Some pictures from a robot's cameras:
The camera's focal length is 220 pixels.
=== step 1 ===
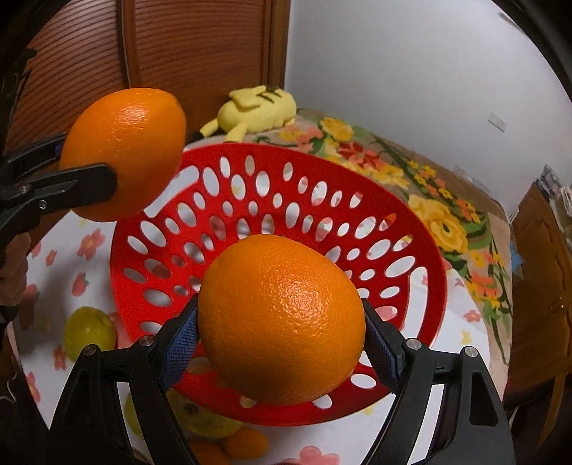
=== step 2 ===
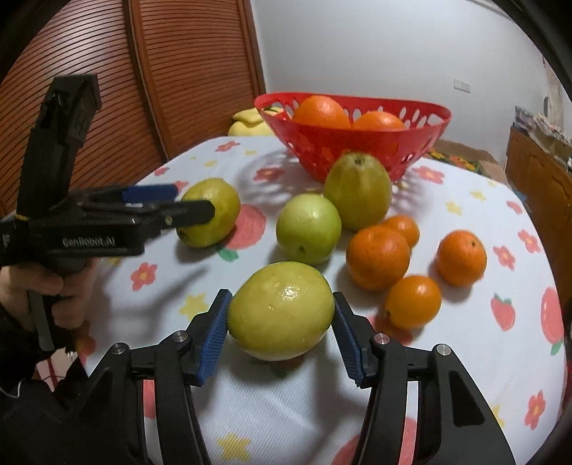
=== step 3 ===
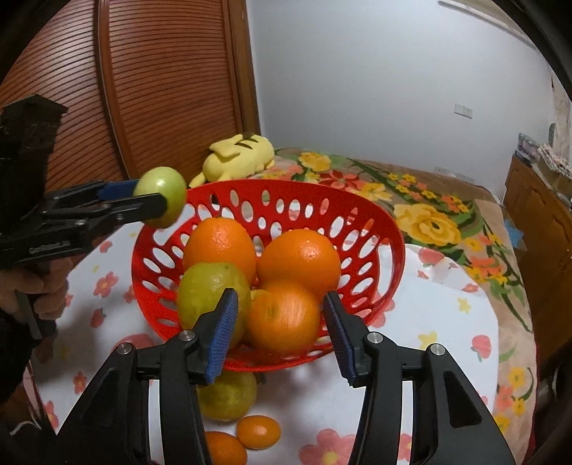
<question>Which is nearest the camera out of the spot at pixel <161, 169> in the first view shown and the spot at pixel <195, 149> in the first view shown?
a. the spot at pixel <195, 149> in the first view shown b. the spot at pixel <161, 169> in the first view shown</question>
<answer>b</answer>
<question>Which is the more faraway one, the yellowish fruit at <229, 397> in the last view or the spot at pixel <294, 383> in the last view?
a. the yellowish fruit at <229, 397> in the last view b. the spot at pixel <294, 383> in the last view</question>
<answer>b</answer>
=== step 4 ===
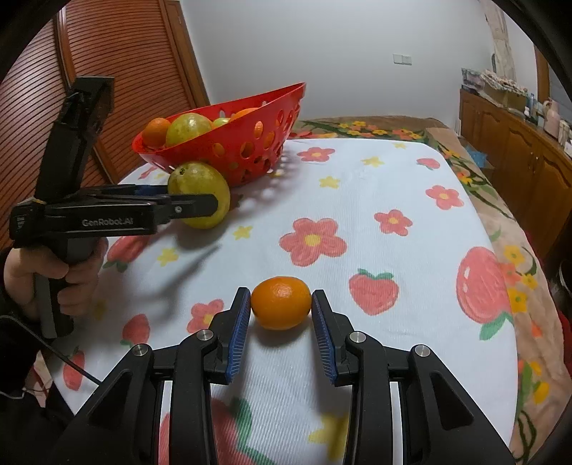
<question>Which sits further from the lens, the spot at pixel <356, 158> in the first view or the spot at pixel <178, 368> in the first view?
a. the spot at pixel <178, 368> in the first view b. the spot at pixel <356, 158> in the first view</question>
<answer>b</answer>
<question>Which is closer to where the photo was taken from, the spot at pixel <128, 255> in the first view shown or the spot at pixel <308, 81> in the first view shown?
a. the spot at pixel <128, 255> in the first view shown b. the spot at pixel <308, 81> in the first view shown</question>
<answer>a</answer>
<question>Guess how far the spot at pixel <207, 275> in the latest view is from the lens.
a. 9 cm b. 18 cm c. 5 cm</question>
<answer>b</answer>
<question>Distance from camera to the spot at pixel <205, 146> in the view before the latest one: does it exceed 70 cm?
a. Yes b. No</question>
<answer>a</answer>
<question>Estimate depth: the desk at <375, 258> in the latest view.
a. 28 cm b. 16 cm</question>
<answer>b</answer>
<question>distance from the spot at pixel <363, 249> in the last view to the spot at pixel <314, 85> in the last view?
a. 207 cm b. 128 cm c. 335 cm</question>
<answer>a</answer>
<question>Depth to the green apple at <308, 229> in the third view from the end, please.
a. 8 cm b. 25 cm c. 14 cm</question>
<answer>c</answer>
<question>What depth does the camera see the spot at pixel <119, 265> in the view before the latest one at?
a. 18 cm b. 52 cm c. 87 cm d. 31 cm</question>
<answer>d</answer>
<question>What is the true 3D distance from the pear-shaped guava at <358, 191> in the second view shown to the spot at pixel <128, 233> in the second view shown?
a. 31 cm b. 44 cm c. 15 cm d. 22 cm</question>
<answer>c</answer>
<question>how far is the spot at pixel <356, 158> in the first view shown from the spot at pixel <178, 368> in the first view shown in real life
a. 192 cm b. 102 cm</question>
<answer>b</answer>
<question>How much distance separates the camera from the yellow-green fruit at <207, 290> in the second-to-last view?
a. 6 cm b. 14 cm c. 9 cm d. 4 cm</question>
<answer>b</answer>
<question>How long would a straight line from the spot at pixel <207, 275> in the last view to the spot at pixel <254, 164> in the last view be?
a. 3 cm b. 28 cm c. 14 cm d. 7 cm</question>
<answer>c</answer>
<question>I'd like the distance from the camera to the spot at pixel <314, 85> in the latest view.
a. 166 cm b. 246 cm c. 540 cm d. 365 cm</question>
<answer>a</answer>
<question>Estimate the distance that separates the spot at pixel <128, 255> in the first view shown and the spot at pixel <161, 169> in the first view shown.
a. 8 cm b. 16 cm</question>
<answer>a</answer>
